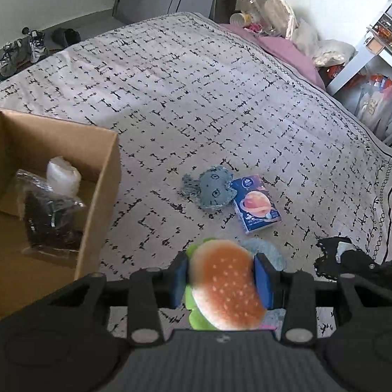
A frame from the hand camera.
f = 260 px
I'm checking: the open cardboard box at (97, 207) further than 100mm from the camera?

Yes

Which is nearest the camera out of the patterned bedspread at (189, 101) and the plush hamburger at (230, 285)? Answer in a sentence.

Of the plush hamburger at (230, 285) and the patterned bedspread at (189, 101), the one nearer the lens is the plush hamburger.

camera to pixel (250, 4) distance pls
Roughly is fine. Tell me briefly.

The photo places pixel (250, 4) at a depth of 727mm.

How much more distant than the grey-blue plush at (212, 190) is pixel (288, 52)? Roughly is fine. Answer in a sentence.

With the grey-blue plush at (212, 190) set to zero depth, pixel (288, 52) sits at 353mm.

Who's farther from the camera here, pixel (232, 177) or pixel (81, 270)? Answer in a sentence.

Of pixel (232, 177) and pixel (81, 270), the camera is farther from pixel (232, 177).

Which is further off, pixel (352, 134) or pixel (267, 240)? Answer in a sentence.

Of pixel (352, 134) and pixel (267, 240), the camera is farther from pixel (352, 134).

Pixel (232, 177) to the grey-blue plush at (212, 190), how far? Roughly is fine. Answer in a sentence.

The straight-line distance between pixel (232, 177) and the grey-blue plush at (212, 190) is 35mm.

